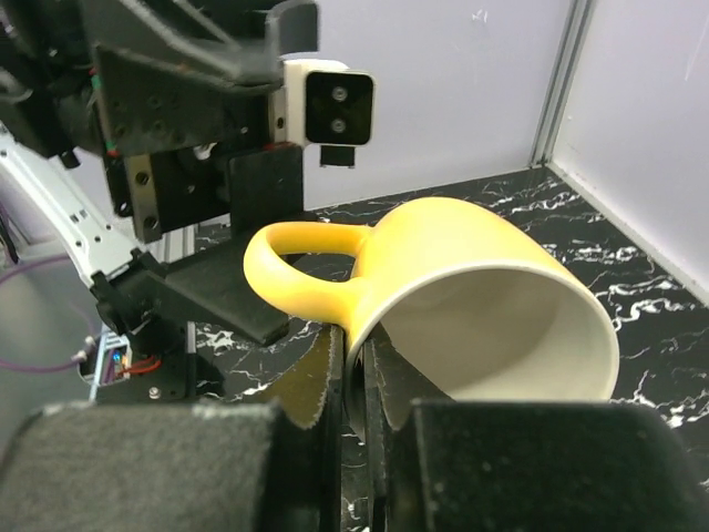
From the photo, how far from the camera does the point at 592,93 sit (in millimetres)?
776

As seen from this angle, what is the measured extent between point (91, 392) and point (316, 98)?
0.493 metres

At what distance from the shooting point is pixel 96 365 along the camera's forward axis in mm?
566

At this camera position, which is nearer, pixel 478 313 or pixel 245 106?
pixel 478 313

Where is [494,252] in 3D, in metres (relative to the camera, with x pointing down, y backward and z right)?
(-0.005, -0.112, 0.035)

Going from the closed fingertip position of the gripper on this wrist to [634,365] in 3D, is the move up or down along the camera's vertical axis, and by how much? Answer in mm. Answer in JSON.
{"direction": "down", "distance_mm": 100}

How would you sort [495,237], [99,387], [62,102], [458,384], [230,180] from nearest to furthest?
[495,237]
[458,384]
[230,180]
[62,102]
[99,387]

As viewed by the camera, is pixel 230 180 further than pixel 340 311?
Yes

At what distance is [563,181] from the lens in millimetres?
845

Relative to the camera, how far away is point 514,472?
3.0 centimetres

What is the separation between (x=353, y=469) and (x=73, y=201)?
1.356 ft

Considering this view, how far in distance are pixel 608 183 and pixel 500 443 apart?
2.908 feet

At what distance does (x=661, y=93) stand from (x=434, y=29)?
36.0 centimetres

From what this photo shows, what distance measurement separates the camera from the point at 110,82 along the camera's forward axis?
0.503 ft

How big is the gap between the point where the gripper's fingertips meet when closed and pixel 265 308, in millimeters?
34

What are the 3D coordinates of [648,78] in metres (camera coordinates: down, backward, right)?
(-0.296, -0.659, 0.445)

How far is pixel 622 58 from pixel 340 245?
76.5cm

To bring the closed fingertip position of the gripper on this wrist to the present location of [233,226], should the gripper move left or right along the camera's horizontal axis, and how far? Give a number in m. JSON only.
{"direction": "left", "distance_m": 0.062}

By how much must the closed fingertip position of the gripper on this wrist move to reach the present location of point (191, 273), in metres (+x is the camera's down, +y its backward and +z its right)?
(-0.018, -0.030, -0.068)

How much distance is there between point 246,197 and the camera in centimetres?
22.0

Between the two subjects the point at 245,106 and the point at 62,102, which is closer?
the point at 245,106

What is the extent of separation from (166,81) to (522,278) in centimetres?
15.7

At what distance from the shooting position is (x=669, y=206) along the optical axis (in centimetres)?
67.0

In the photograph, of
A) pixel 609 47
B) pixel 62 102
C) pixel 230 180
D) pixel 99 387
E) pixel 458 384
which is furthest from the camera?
pixel 609 47

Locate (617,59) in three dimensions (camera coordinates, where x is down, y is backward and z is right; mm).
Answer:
(-348, -705, 425)

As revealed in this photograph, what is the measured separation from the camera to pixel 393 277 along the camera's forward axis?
0.117 metres

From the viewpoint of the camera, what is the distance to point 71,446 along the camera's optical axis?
0.105ft
